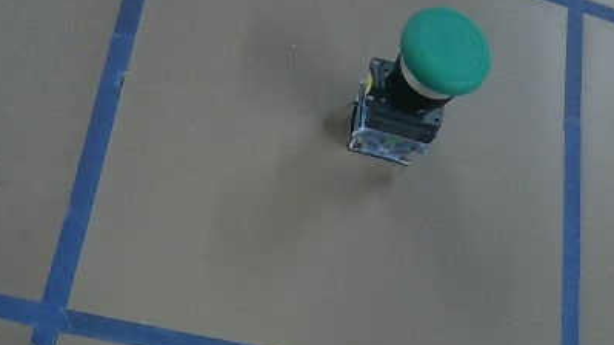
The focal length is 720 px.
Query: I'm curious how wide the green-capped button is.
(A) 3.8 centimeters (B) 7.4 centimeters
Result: (A)
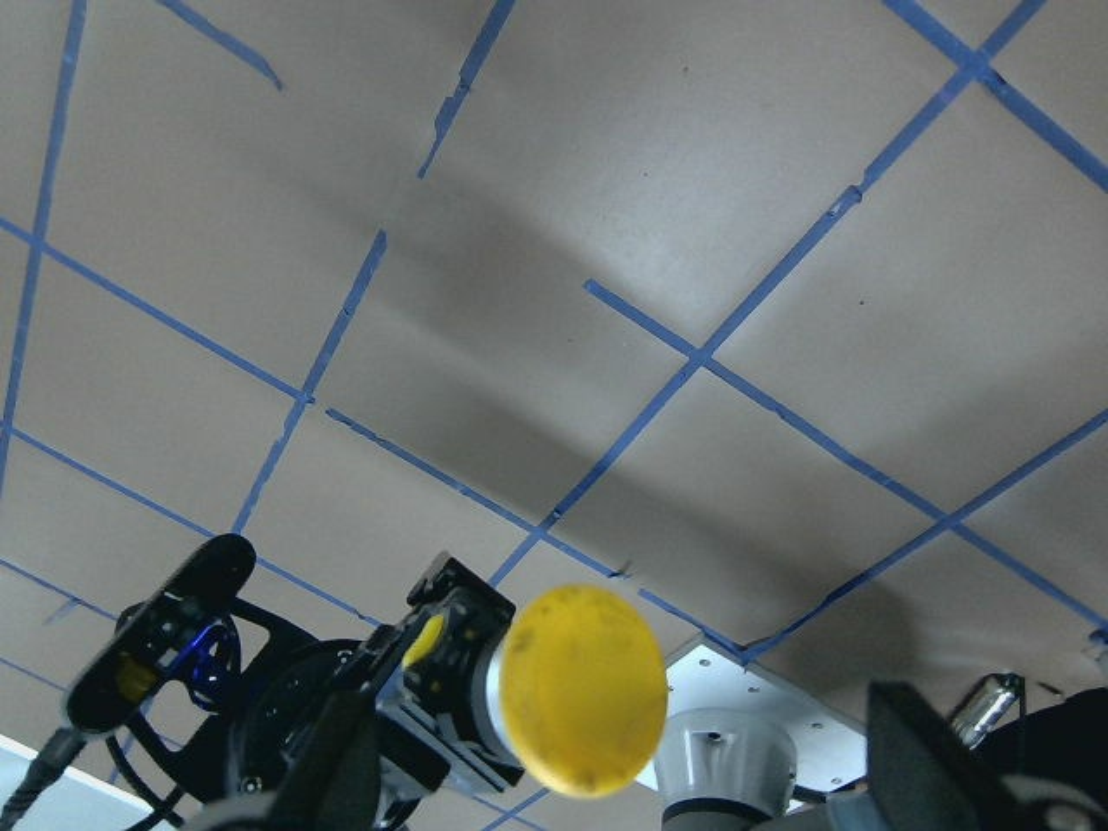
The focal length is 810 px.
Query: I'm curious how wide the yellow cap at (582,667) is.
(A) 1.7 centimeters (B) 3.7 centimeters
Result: (B)
